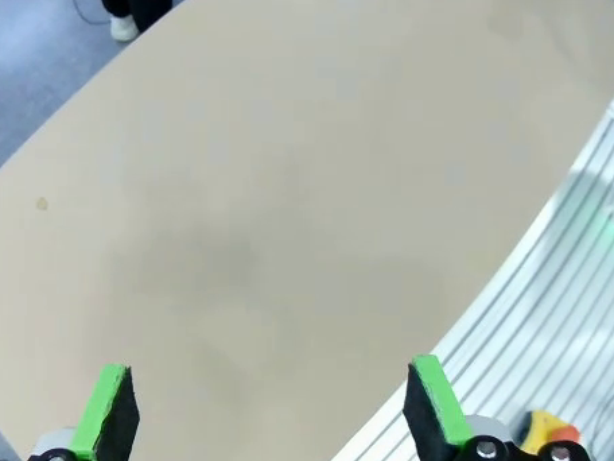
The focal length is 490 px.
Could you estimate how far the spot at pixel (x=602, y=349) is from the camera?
697 mm
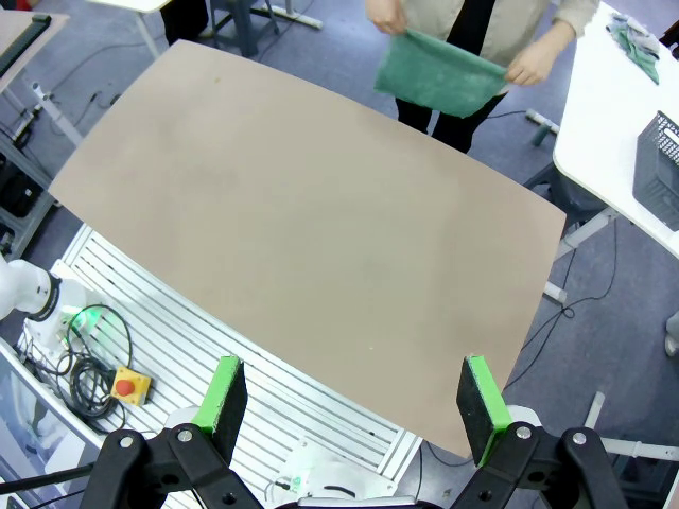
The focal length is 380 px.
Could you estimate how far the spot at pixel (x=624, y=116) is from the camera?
930 mm
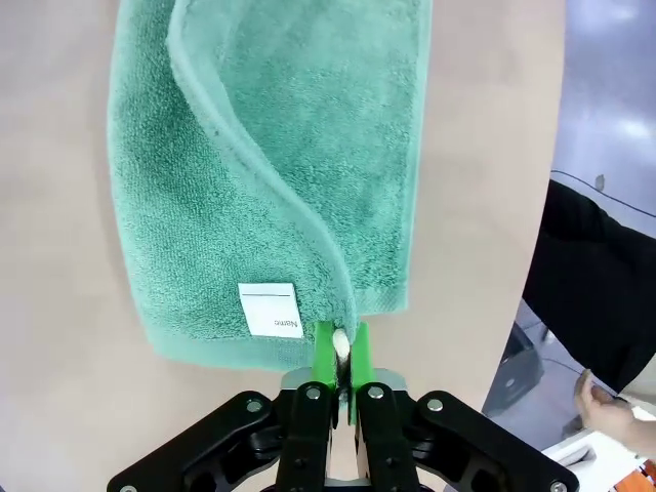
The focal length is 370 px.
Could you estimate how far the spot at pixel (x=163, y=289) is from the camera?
198 mm
